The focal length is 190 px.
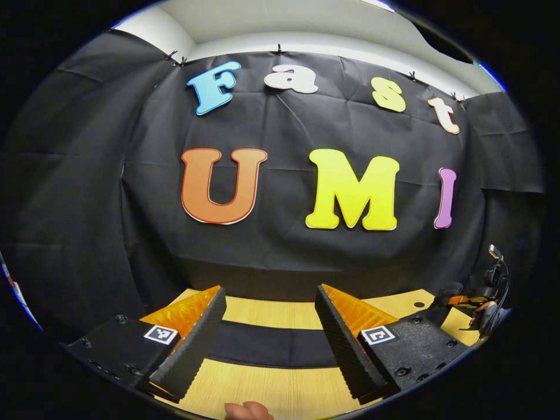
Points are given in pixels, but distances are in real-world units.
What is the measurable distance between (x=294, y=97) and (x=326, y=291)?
0.782 m

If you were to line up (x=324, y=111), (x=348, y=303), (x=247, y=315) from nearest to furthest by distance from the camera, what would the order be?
(x=348, y=303) → (x=247, y=315) → (x=324, y=111)

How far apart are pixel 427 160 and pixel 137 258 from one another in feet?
4.339

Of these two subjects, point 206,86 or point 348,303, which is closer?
point 348,303

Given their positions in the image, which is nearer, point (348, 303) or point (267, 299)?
point (348, 303)

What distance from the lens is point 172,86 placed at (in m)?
0.621

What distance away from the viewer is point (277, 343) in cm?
38.2

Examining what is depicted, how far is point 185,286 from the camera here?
65.5 cm

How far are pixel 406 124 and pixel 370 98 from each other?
0.202 metres

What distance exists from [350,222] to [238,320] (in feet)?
1.721

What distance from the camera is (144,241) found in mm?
627

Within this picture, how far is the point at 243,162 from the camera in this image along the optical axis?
627mm

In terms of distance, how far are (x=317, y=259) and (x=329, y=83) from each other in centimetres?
85.4

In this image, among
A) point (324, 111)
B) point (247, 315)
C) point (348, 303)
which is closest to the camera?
point (348, 303)

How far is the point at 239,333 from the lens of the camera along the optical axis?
1.359ft

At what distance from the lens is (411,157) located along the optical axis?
59.0 cm

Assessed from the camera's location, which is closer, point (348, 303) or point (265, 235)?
point (348, 303)

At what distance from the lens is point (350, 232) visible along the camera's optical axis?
605 millimetres

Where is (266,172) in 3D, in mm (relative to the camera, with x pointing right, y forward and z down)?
(-47, 626, -144)

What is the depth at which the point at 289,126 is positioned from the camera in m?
0.633

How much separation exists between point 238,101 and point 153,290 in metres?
1.019

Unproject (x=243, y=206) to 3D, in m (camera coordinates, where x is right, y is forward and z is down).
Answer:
(-0.122, 0.617, -0.012)

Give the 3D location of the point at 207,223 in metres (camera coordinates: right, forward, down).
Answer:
(-0.252, 0.615, 0.052)
